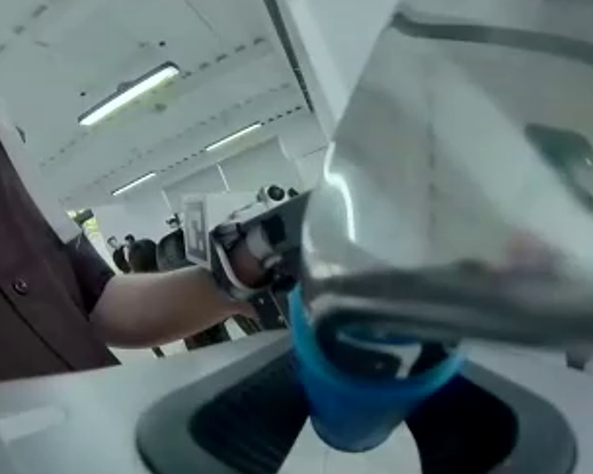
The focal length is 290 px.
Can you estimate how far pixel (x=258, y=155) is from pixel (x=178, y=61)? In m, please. 3.57 meters
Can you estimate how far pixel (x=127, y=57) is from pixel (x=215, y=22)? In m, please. 0.88 meters
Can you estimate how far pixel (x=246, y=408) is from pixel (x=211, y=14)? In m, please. 3.01 meters
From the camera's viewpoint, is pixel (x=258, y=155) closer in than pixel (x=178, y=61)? no
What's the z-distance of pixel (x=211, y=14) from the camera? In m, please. 2.21 meters
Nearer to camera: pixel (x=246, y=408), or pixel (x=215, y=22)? pixel (x=246, y=408)
